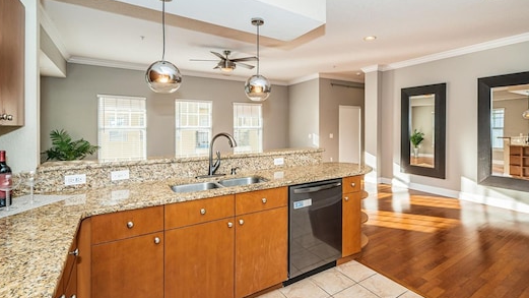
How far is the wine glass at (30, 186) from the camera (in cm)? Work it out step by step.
Endpoints: (32, 170), (30, 204)
Real size ≈ 22.4 cm
Size in the image = √((32 − 30)² + (204 − 170)²) = 34 px
Focal length ≈ 280 px
Distance from the camera = focal length × real size / size in the image = 280 × 22.4 / 34 = 184.5 cm
